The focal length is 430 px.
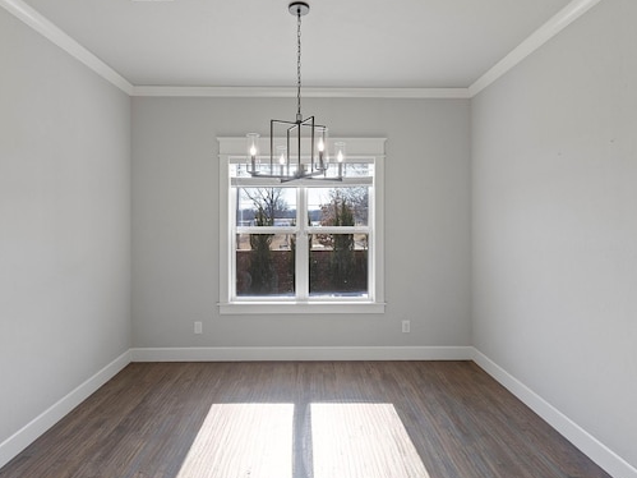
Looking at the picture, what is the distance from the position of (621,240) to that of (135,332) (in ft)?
13.7

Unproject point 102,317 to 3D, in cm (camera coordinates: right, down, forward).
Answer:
(-193, 70, 378)

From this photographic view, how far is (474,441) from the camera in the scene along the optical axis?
113 inches

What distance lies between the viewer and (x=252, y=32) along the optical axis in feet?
10.2

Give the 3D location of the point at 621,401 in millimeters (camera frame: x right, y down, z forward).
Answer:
(1666, 898, 2452)

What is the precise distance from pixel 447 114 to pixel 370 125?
0.80 meters

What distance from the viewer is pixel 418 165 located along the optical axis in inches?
178

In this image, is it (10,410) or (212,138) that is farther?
(212,138)

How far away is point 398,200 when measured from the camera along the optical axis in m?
4.51

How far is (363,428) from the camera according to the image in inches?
119

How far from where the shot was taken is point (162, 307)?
4.39m

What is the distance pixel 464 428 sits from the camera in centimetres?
304

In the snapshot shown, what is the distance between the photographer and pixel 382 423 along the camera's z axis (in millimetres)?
3096

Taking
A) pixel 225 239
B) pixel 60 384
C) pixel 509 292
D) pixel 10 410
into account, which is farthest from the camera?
pixel 225 239

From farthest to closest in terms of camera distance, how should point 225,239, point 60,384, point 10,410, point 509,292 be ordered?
point 225,239 → point 509,292 → point 60,384 → point 10,410

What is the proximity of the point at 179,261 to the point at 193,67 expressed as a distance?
188 cm

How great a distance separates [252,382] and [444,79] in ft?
11.1

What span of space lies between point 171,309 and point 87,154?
1.74m

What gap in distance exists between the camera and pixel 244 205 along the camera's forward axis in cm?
456

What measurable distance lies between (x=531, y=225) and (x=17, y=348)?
3.68m

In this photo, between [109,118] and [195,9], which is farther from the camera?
[109,118]

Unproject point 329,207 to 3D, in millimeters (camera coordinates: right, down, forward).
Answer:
(117, -335, 4631)
